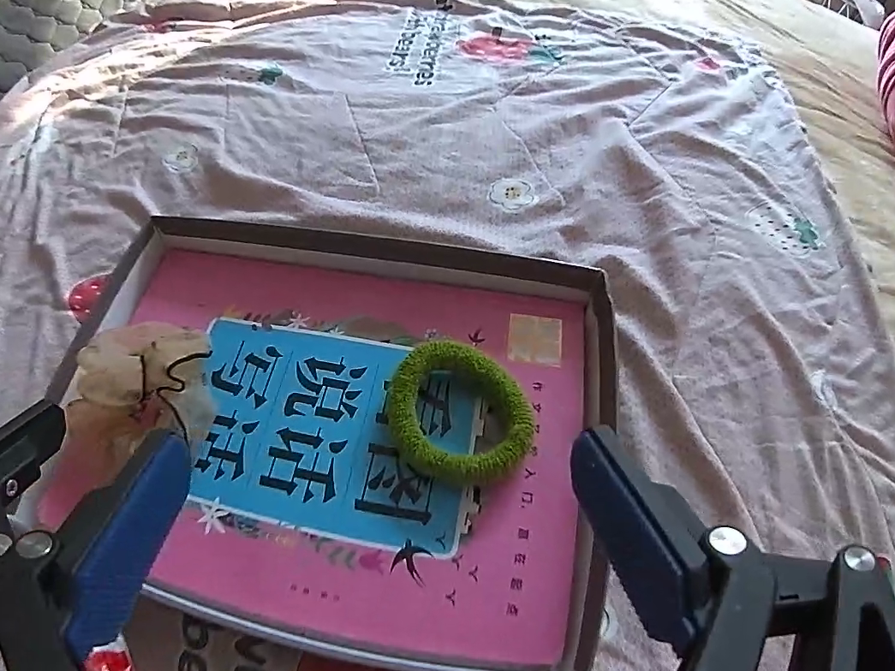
Query: After exchanging the two side halves of this picture, would the left half contain the pink book?
A) yes
B) no
Result: B) no
Query: Would a person facing the camera need to reach to their left to get the pink book?
A) no
B) yes
Result: A) no
